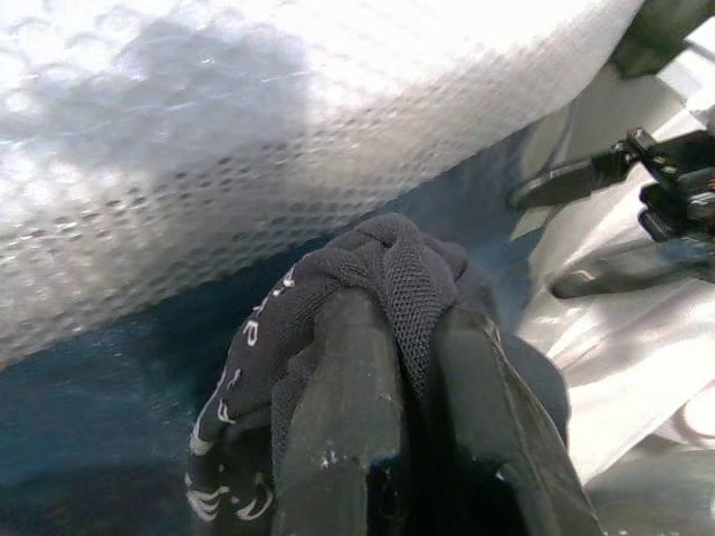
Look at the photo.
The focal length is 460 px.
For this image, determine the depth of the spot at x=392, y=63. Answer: It's 16.3 cm away.
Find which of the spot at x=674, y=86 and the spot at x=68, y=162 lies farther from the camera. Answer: The more distant is the spot at x=674, y=86.
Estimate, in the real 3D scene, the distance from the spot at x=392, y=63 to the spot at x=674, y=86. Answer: Roughly 15.3 cm.
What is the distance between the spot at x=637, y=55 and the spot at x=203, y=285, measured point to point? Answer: approx 44.0 cm
